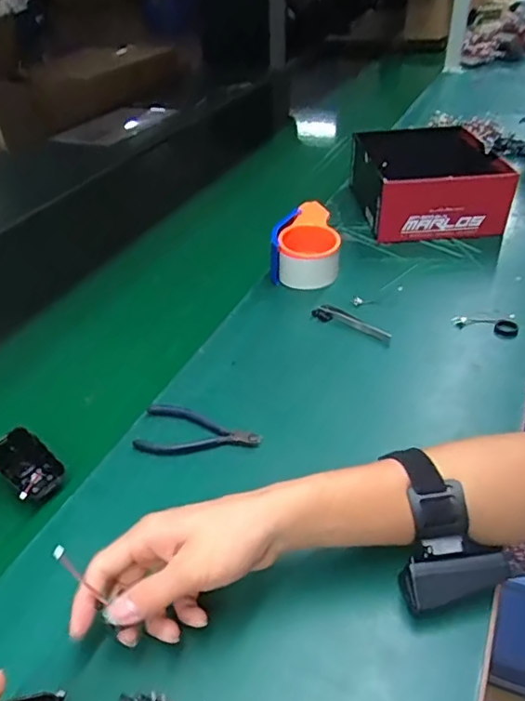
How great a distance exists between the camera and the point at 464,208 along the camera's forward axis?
84.4 centimetres

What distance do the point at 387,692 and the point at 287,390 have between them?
0.306m

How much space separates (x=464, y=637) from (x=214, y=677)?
0.170 meters

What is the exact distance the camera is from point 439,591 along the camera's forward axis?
365 mm

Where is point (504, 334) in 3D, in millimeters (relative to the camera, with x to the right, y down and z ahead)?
(277, -17, 647)

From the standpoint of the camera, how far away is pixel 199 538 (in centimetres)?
33.5

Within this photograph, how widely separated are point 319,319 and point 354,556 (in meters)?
0.330

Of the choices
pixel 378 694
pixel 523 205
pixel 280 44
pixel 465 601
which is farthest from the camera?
pixel 280 44

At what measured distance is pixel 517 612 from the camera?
83.7 centimetres

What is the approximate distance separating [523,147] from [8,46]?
1.480 m

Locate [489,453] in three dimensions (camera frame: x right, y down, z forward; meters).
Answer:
(0.161, 0.074, 0.394)

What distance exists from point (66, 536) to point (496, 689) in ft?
3.066

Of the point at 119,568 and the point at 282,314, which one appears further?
the point at 282,314

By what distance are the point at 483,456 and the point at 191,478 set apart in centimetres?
24.9

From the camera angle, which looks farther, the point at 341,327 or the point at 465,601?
the point at 341,327

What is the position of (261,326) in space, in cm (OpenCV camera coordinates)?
(-0.2, -2.6, 63.5)

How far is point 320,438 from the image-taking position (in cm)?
55.1

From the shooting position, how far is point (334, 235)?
741 mm

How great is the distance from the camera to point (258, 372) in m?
0.599

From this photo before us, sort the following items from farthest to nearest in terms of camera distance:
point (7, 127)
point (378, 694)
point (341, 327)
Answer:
point (7, 127), point (341, 327), point (378, 694)

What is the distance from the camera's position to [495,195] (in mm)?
848

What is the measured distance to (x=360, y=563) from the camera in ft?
1.319

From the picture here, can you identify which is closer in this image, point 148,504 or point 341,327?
point 148,504
